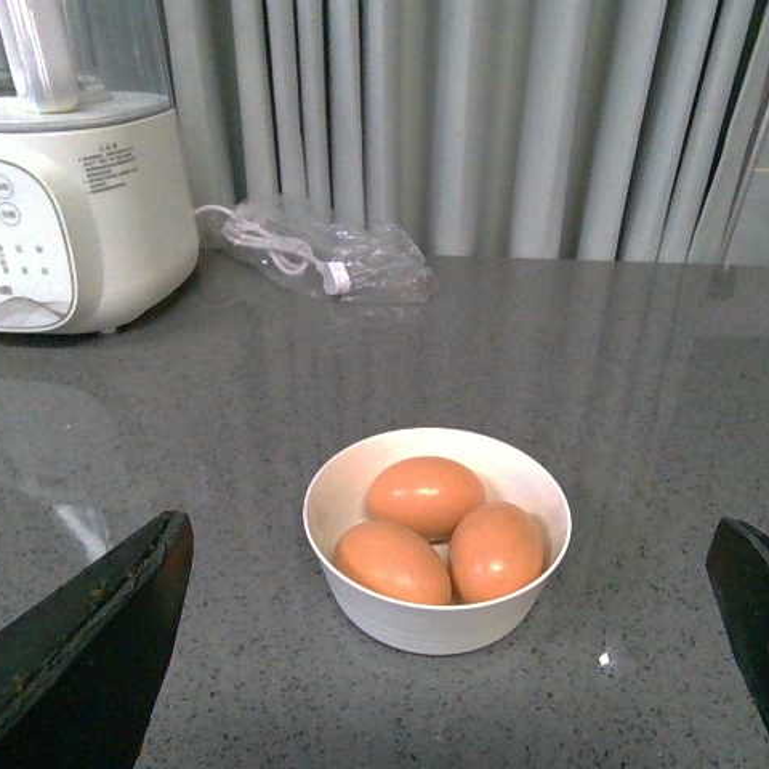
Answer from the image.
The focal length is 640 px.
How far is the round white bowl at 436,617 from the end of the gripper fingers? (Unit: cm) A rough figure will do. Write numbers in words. sixteen centimetres
